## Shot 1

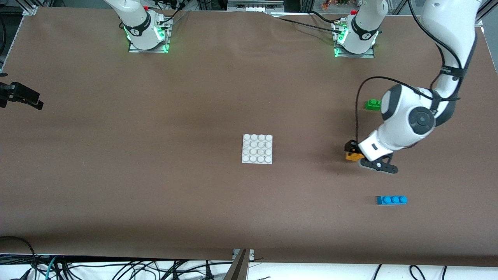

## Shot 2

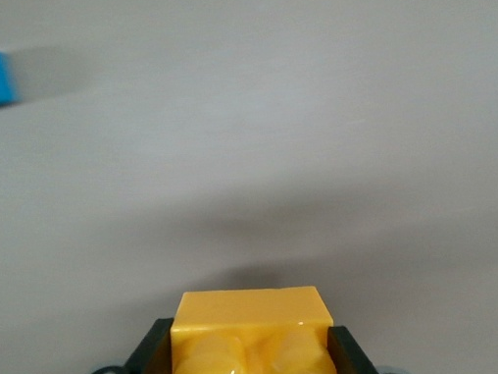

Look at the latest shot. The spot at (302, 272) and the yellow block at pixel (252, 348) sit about 138 mm from each other.
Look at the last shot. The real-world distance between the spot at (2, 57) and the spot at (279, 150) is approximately 191 mm.
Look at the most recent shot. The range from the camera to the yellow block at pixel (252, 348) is 140 mm.
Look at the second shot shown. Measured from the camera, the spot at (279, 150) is 266 mm away.
